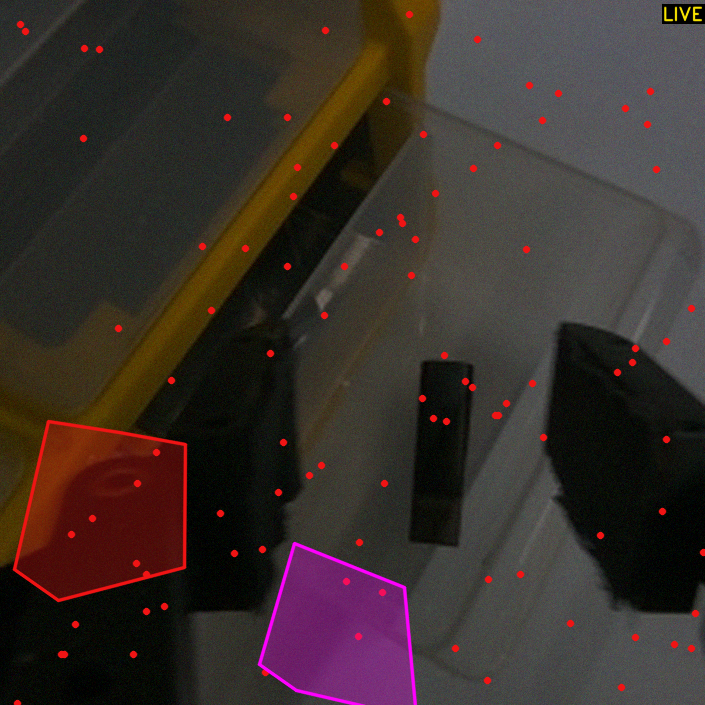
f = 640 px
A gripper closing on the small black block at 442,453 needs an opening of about 1.6cm.
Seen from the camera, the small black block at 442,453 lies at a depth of 20.6cm.
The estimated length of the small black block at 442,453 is 5.8cm.
